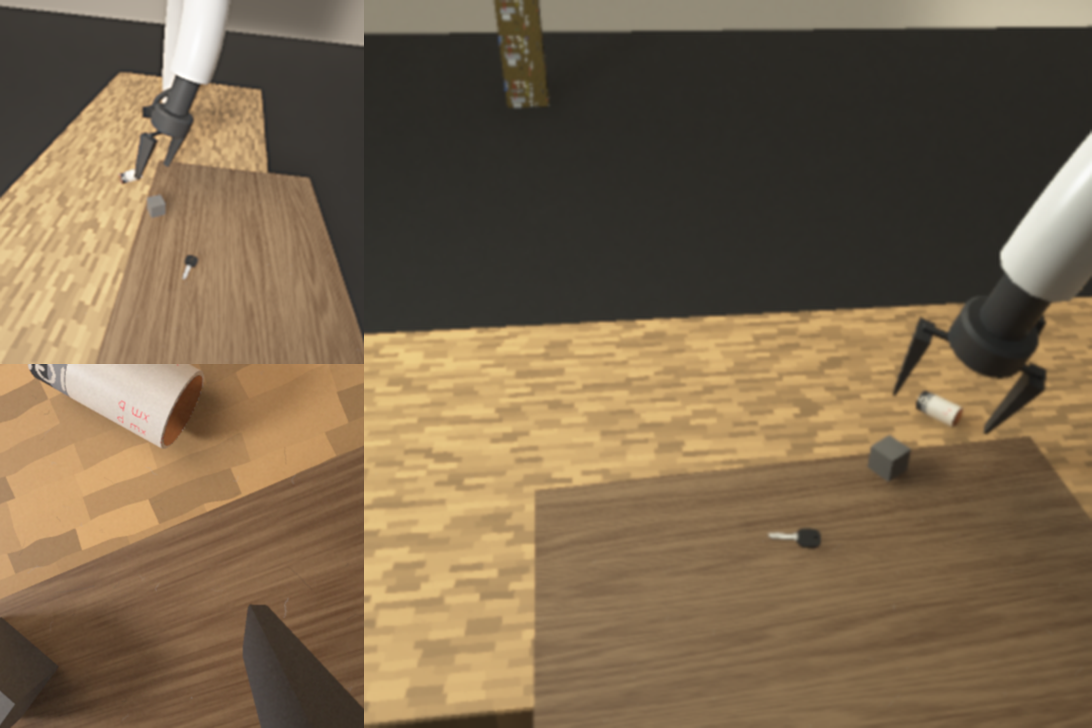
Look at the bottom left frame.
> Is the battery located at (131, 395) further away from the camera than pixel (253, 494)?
No.
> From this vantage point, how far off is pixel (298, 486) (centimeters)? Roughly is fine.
15 cm.
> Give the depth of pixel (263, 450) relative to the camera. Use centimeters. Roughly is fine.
15 cm.
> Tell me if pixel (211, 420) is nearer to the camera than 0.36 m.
Yes.
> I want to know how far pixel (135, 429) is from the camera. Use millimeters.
137 mm.
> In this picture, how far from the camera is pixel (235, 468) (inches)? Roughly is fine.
6 in.
